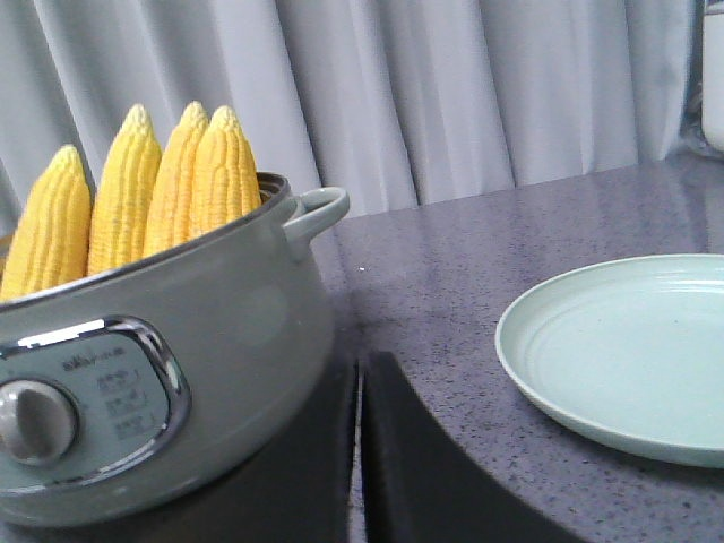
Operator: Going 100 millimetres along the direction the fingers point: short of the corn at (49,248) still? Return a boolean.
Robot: True
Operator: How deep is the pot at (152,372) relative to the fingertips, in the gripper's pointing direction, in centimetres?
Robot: 11.9 centimetres.
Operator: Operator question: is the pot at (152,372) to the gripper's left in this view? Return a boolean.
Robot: True
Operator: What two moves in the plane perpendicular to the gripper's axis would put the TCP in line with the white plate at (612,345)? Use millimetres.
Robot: 153 millimetres right, 101 millimetres down.
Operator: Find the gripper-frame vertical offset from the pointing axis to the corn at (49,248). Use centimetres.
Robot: 6.1 centimetres down.
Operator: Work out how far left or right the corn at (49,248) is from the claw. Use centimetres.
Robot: 20.6 centimetres left.
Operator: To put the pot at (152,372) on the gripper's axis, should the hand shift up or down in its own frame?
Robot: Down.
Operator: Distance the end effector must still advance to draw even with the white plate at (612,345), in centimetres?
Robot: 19.3 centimetres.
